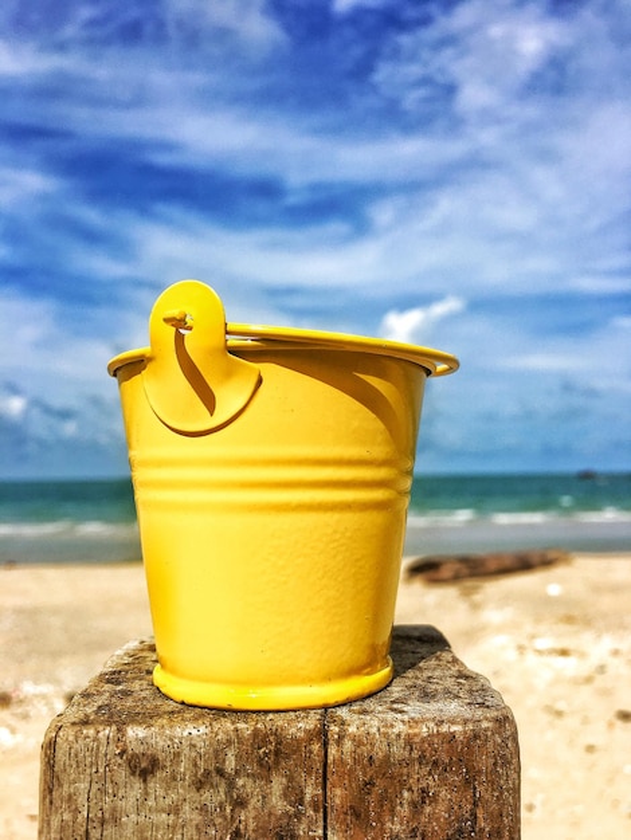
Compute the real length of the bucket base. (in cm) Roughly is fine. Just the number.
6
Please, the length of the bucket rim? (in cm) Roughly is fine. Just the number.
8
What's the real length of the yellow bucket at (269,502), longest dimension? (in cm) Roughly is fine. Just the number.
9
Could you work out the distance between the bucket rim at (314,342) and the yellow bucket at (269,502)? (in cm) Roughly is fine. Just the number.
4
